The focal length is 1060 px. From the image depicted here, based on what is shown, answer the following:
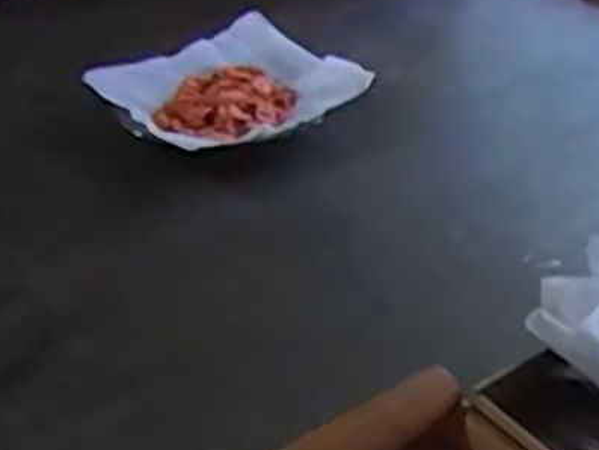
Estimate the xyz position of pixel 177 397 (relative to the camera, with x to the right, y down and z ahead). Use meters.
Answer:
(-0.071, 0.101, 0.623)

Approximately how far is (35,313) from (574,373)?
334mm

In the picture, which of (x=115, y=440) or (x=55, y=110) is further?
(x=55, y=110)

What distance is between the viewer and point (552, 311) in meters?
0.597

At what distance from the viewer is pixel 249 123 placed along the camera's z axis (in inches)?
34.24

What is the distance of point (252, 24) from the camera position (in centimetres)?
98.4

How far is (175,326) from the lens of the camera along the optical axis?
665mm

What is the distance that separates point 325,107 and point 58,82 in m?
0.259

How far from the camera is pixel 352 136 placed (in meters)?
0.854

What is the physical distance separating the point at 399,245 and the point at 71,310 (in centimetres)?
22.9

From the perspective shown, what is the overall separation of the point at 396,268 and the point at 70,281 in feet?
0.712

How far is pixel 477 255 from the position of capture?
74.3cm

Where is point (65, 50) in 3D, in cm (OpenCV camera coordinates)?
(-21.1, -15.7, 96.3)

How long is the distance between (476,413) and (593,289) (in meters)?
0.101

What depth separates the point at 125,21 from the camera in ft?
3.334

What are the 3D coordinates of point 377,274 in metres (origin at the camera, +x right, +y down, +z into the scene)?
(0.053, 0.033, 0.714)

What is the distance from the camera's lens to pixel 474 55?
39.27 inches

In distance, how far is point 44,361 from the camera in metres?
0.637
